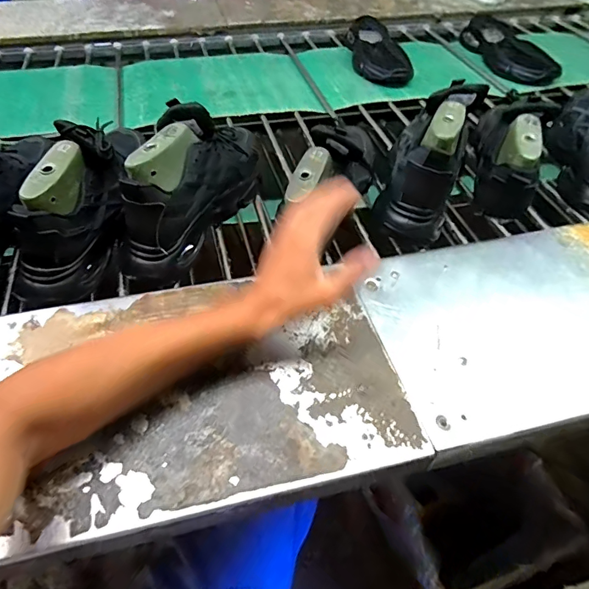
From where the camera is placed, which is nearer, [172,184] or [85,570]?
[172,184]

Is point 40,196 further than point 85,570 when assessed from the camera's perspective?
No

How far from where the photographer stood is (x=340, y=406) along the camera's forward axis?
18.07 inches

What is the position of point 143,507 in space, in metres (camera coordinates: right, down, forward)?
(-0.129, 0.176, 0.382)

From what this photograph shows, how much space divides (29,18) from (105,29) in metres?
0.243

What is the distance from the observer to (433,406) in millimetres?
476

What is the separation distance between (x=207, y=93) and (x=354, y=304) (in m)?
0.610

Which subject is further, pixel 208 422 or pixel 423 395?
pixel 423 395

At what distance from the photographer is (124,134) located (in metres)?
0.645

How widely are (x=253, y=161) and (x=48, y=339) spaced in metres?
0.370

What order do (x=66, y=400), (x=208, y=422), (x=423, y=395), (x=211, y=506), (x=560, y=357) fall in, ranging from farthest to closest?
(x=560, y=357)
(x=423, y=395)
(x=208, y=422)
(x=211, y=506)
(x=66, y=400)

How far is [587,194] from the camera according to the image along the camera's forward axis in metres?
0.726

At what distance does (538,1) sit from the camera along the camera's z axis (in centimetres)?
131.2

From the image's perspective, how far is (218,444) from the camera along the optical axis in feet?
1.378

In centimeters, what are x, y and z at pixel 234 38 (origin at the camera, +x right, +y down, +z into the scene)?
(-15.4, -65.8, 104.3)

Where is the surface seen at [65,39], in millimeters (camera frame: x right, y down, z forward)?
(-569, -630, 961)

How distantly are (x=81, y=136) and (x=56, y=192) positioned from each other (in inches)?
3.01

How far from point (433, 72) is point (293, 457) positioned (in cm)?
96.9

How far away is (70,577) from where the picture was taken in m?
0.895

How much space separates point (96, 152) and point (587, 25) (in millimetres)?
1445

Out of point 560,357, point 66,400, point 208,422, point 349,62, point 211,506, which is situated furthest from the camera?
point 349,62

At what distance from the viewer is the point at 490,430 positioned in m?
0.469

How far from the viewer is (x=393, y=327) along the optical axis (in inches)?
20.81
